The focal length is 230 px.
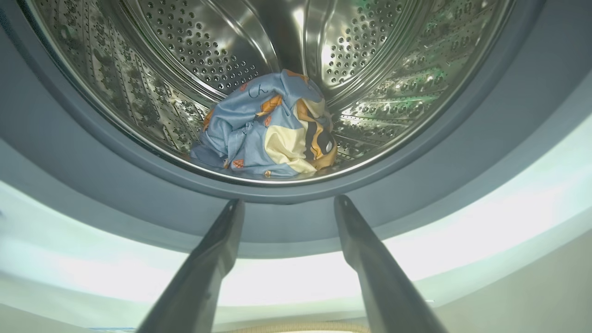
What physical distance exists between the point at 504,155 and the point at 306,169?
0.571 ft

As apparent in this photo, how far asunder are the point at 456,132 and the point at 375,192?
0.256 feet

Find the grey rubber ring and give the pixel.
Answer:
(93, 157)

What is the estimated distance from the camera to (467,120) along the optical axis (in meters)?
0.156

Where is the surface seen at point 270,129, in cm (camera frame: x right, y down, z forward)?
(-2.5, -3.4, 24.1)

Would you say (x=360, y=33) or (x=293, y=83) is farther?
(x=360, y=33)

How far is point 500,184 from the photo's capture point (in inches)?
5.31

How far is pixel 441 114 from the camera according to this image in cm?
17.6

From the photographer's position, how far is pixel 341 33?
0.386 meters

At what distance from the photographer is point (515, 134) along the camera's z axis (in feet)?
0.411

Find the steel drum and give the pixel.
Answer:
(194,56)

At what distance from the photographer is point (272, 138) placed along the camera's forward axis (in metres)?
0.240

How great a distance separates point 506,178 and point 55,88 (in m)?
0.275

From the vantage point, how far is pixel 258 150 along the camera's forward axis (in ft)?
0.807

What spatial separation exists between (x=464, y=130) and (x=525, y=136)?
0.129 ft

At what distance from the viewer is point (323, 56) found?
40.7 centimetres

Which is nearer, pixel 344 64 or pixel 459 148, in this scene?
pixel 459 148

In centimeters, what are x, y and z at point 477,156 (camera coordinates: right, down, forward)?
(11.9, -0.4, 14.6)

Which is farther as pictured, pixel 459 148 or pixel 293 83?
pixel 293 83
